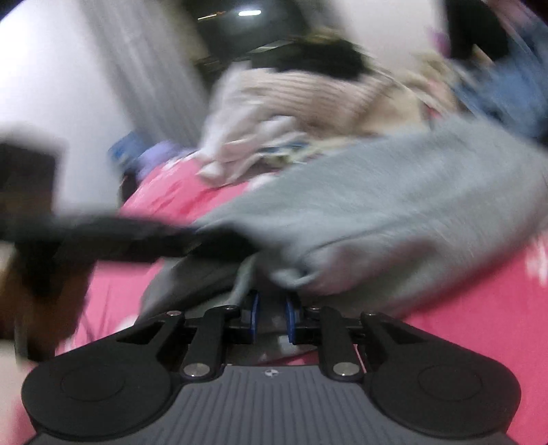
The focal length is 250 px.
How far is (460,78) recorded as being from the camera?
27.2 cm

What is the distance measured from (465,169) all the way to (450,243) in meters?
0.12

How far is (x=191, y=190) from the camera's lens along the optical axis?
0.56m

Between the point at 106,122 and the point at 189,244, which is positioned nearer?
the point at 189,244

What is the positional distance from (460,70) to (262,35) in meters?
3.21

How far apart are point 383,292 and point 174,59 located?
5.918ft

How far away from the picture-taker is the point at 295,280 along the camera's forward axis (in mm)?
117

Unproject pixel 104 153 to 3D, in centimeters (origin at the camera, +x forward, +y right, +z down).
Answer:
(141.9, -115.2, -55.6)

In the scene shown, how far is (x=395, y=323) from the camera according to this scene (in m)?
0.08

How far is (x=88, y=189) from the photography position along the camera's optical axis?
4.188 ft

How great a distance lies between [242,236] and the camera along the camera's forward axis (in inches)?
5.02

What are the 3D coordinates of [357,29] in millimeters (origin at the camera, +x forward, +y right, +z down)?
(1239, 578, -1388)

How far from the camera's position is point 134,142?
1511 millimetres

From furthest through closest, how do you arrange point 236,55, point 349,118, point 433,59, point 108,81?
1. point 236,55
2. point 108,81
3. point 433,59
4. point 349,118

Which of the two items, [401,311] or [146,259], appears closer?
[146,259]

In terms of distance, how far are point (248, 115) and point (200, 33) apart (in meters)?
3.19

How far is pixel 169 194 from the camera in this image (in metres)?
0.62

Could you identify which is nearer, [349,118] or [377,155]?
[377,155]

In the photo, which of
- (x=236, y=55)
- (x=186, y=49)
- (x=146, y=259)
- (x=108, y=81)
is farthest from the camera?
(x=236, y=55)

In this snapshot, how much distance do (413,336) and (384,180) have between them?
0.20m

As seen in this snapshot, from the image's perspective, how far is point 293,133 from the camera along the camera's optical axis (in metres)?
0.45

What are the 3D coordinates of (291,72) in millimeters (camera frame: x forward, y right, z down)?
(447, 40, -334)

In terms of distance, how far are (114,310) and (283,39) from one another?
11.303 ft
